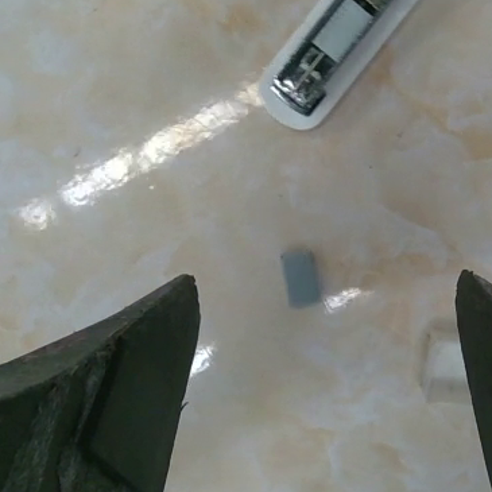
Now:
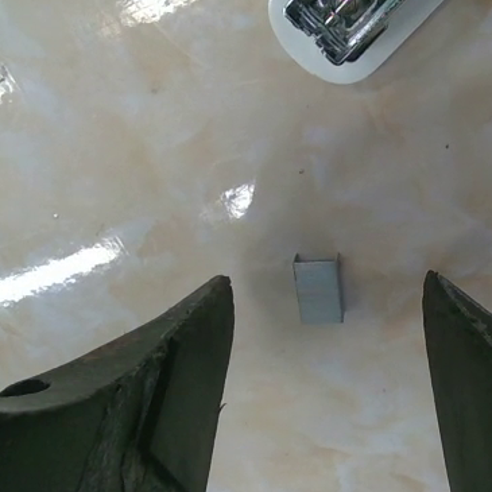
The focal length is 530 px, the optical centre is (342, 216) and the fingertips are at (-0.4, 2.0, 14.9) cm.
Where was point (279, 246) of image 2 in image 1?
[269, 251]
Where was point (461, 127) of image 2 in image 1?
[377, 154]
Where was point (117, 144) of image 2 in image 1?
[153, 192]
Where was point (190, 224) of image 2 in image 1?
[205, 243]
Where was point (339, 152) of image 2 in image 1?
[303, 180]
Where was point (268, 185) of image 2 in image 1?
[259, 207]
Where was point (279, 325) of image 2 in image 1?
[272, 315]
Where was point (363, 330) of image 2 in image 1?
[334, 310]
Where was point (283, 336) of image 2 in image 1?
[276, 324]
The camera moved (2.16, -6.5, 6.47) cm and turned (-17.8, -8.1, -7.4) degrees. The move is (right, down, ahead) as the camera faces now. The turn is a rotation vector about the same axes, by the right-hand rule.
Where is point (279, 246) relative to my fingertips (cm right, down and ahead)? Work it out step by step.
In image 1: (269, 251)
Lens distortion: small
With the camera's turn undone = (269, 251) rotated by (17.8, 8.1, 7.4) degrees = (351, 79)
Parallax in y = 79 − 246 = -167 px
Pixels from centre = 79 − 216 = -137 px
Depth = (focal length × move down − pixels from centre × move ahead) ÷ parallax = (530 × (-6.5) − (-137) × 6.47) ÷ (-167) = (-3445 − (-886.39)) ÷ (-167) = -2558.61 ÷ (-167) = 15.3 cm
Right of the camera = (x − centre x) × depth ÷ focal length = (279 − 342) × 15.3 ÷ 530 = -1.8 cm
Down from the camera = (y − centre y) × depth ÷ focal length = (246 − 216) × 15.3 ÷ 530 = 0.9 cm
From the fingertips = (right, down, depth) − fingertips = (-1.8, 0.9, 15.3) − (-0.4, 2.0, 14.9) = (-1.4, -1.1, 0.4) cm
If I closed now, would that point be between the fingertips? maybe
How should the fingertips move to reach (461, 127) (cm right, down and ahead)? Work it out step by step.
In image 1: (377, 154)
Lens distortion: small
With the camera's turn undone = (377, 154) rotated by (17.8, 8.1, 7.4) degrees = (481, -17)
Parallax in y = -17 − 127 = -144 px
Pixels from centre = -17 − 216 = -233 px
Depth = (focal length × move down − pixels from centre × move ahead) ÷ parallax = (530 × (-6.5) − (-233) × 6.47) ÷ (-144) = (-3445 − (-1507.51)) ÷ (-144) = -1937.49 ÷ (-144) = 13.5 cm
Right of the camera = (x − centre x) × depth ÷ focal length = (461 − 342) × 13.5 ÷ 530 = 3.0 cm
Down from the camera = (y − centre y) × depth ÷ focal length = (127 − 216) × 13.5 ÷ 530 = -2.3 cm
From the fingertips = (right, down, depth) − fingertips = (3.0, -2.3, 13.5) − (-0.4, 2.0, 14.9) = (3.4, -4.3, -1.4) cm
If I closed now, would that point be between the fingertips? no
